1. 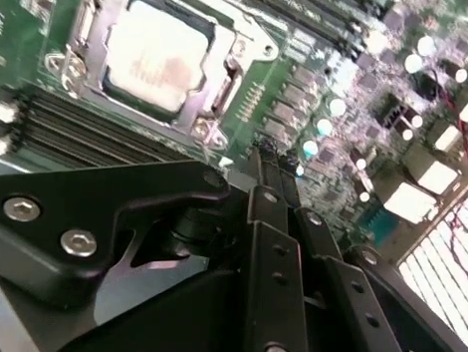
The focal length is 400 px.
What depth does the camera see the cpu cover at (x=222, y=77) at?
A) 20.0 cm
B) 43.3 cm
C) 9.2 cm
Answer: A
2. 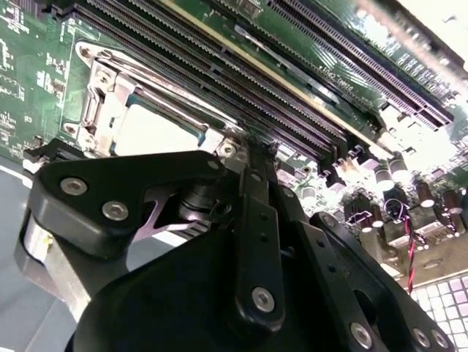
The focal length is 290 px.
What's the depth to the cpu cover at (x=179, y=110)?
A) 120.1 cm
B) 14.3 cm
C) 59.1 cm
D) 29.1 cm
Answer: B
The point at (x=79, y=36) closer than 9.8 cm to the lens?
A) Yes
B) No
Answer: B
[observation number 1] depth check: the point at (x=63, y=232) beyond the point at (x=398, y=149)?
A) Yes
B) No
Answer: B
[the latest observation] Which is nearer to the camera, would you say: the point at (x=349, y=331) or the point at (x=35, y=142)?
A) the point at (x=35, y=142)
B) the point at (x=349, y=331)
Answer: B
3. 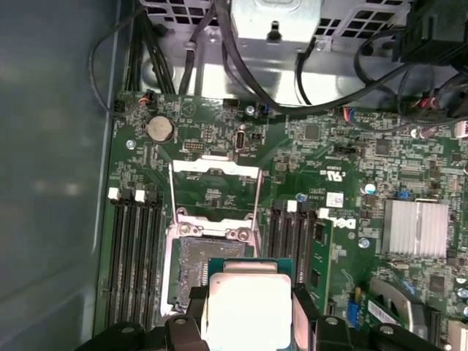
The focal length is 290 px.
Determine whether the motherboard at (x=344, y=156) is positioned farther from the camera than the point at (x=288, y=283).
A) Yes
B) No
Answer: A
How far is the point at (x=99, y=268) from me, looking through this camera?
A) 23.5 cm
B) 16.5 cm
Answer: A
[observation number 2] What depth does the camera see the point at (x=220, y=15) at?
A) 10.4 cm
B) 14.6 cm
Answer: A
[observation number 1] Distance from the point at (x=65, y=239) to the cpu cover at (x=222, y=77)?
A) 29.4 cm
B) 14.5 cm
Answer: B
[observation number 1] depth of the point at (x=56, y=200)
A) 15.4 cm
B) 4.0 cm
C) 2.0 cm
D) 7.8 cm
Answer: D
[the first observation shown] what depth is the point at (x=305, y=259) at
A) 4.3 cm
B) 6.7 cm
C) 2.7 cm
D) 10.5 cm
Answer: D
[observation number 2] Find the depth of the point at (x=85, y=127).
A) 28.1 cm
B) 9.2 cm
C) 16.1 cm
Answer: C
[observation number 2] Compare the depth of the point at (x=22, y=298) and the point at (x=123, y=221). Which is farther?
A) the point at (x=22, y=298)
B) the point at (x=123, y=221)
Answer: A
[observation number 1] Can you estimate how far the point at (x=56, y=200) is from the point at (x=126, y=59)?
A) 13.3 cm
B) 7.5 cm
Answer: A
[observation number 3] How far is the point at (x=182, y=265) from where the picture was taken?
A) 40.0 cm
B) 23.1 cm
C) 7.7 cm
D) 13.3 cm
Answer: B
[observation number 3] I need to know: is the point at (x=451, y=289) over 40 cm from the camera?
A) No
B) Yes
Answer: A
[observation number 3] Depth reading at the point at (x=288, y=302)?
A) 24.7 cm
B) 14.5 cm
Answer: B
